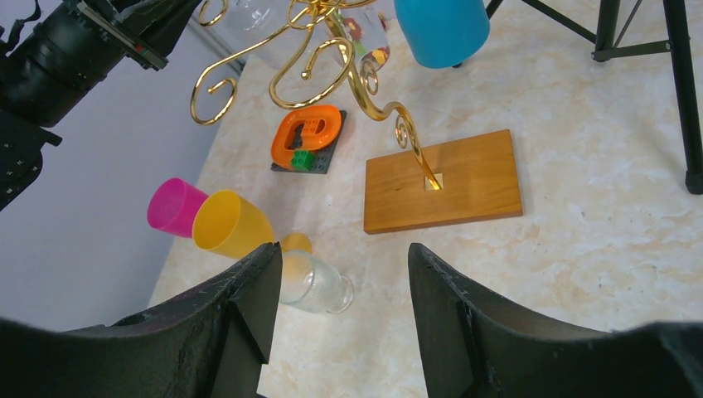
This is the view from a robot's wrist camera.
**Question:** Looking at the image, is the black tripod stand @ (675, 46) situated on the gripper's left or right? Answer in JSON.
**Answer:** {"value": "right"}

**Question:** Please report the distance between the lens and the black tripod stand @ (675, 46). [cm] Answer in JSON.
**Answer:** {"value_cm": 30.6}

